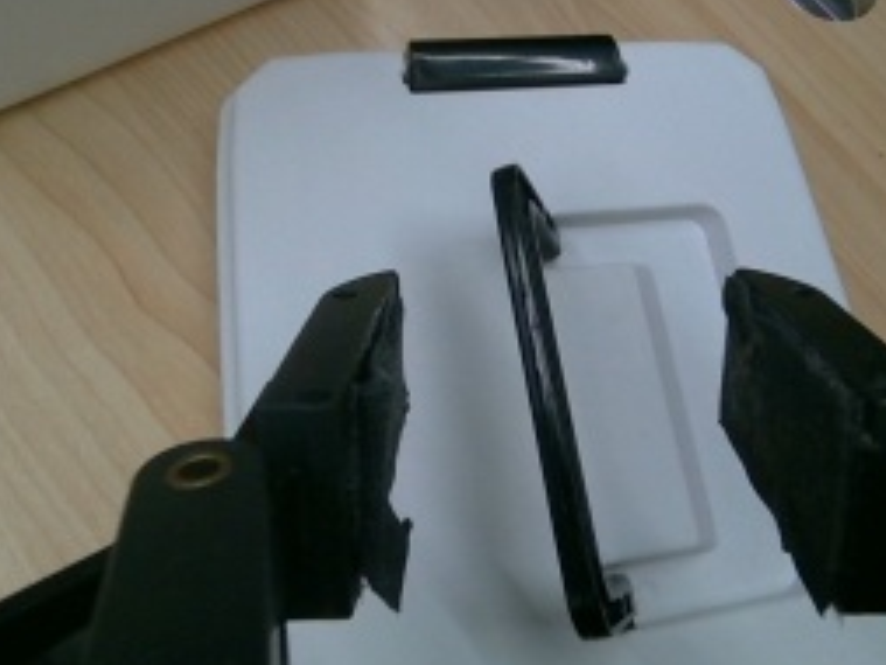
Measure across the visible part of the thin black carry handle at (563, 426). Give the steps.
Physical size ~ 10.7 cm
Edge pixels: (511, 165), (606, 635)
Size in pixels = sqrt((606 - 511)**2 + (635 - 165)**2) = 480 px
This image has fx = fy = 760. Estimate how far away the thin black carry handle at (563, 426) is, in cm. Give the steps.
Distance = focal length * physical size / size in pixels = 760 * 10.7 / 480 = 16.9 cm
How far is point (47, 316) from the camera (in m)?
0.214
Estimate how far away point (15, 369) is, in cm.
20.7
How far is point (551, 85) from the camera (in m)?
0.238
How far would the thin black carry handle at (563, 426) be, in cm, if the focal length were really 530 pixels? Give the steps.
Distance = focal length * physical size / size in pixels = 530 * 10.7 / 480 = 11.8 cm
